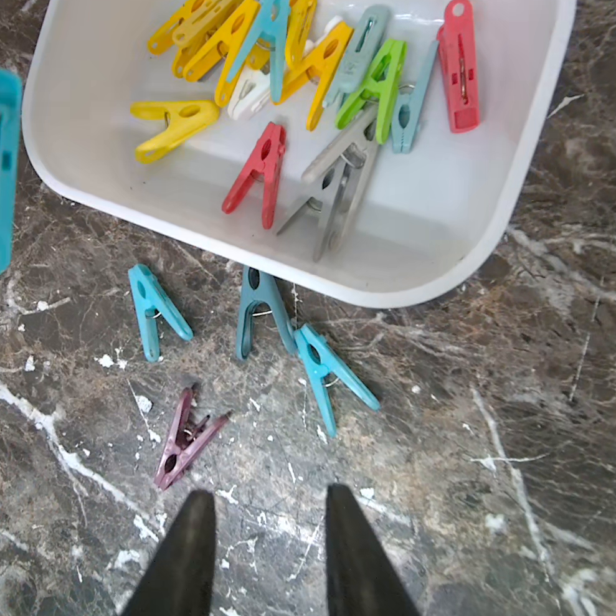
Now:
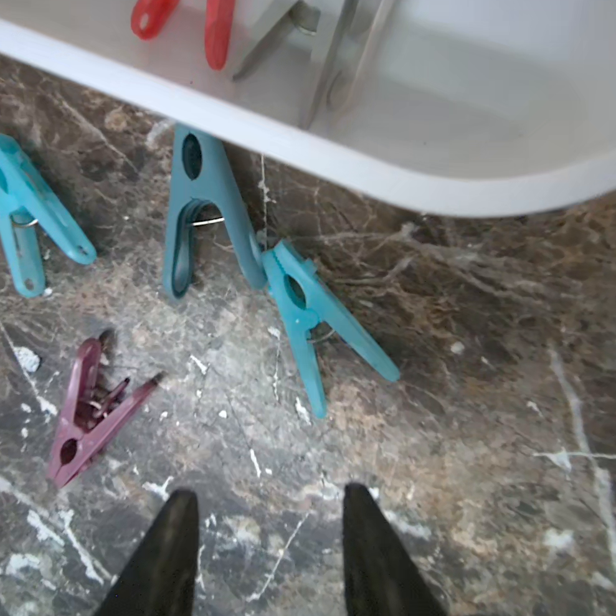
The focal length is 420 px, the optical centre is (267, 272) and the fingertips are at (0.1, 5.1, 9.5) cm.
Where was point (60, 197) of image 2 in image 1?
[172, 300]
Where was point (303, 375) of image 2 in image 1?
[320, 410]
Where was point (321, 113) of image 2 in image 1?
[325, 252]
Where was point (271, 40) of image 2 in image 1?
[297, 214]
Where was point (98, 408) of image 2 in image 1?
[189, 434]
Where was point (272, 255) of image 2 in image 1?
[300, 332]
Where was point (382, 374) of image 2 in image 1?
[371, 407]
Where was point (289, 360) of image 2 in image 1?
[312, 400]
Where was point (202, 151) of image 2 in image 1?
[259, 273]
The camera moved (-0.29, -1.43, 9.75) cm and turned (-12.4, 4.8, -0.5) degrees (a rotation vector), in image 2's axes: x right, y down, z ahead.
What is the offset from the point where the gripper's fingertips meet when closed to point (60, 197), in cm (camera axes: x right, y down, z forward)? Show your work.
In image 1: (172, 300)
Lens distortion: small
With the camera's turn undone = (172, 300) rotated by (12.4, -4.8, 0.5) degrees = (133, 207)
Parallax in x = 133 - 60 = 73 px
Pixels from centre = 133 - 267 = -134 px
Depth = (focal length * move right - pixels from centre * move ahead) / parallax = (420 * (-0.29) - (-134) * 9.75) / 73 = (-121.8 - (-1306.5)) / 73 = 1184.7 / 73 = 16.2 cm
Right of the camera ≈ -8.0 cm
Down from the camera ≈ -2.7 cm
From the fingertips = (right, down, depth) - fingertips = (-8.0, -2.7, 16.2) - (0.1, 5.1, 9.5) = (-8.1, -7.8, 6.7) cm
Between the fingers? no
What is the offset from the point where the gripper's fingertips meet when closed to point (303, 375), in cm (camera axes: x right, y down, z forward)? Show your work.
In image 1: (320, 410)
Lens distortion: small, but non-square pixels can throw off triangulation
Depth ≈ 13.6 cm
Right of the camera ≈ 1.2 cm
Down from the camera ≈ 3.1 cm
From the fingertips = (right, down, depth) - fingertips = (1.2, 3.1, 13.6) - (0.1, 5.1, 9.5) = (1.1, -2.0, 4.1) cm
Between the fingers? no
